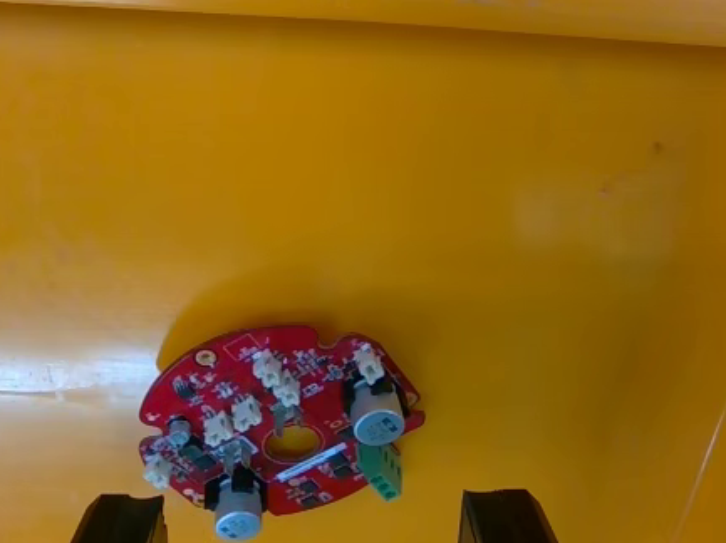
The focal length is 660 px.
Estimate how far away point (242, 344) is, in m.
0.20
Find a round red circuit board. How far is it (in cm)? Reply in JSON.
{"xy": [284, 423], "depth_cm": 21.6}
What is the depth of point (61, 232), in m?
0.20
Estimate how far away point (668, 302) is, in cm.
21.5
